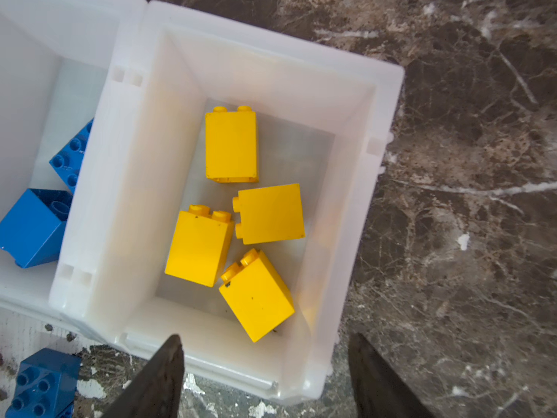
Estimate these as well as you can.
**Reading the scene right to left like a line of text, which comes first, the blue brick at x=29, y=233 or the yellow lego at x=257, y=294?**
the yellow lego

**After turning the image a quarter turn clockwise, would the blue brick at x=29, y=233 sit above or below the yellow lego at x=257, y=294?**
above

